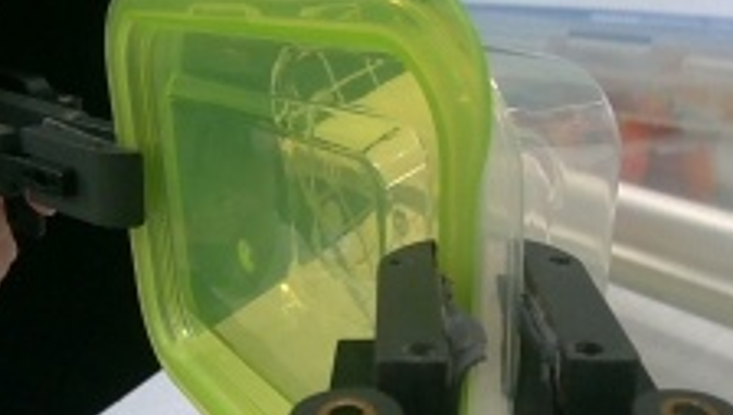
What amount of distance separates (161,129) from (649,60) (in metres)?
0.138

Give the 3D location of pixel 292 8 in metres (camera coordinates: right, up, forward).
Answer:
(-0.012, 0.033, 0.121)

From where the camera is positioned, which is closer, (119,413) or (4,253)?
(4,253)

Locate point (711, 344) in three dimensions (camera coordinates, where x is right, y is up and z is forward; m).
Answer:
(0.208, -0.083, 0.409)

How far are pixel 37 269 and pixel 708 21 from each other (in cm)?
108.1

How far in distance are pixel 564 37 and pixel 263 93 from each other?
0.106 m

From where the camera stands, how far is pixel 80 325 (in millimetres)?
1152

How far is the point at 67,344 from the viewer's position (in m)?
1.149

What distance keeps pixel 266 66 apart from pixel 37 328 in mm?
1084

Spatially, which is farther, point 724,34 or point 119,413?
point 119,413

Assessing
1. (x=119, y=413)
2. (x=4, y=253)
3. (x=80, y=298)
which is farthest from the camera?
(x=80, y=298)

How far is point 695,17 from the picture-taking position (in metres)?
0.190

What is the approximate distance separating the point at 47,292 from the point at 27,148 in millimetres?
979

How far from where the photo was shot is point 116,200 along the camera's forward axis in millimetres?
210

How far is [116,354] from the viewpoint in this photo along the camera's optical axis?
3.950 feet

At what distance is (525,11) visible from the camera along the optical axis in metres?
0.236

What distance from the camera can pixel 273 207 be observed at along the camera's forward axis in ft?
0.590

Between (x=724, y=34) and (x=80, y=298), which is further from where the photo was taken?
(x=80, y=298)

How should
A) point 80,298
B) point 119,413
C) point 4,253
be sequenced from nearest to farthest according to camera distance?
point 4,253 → point 119,413 → point 80,298

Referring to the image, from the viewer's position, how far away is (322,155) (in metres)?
0.165

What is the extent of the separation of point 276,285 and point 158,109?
0.185 feet

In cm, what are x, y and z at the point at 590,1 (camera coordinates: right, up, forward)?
(7.1, 6.4, 22.3)

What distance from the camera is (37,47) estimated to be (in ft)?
3.478
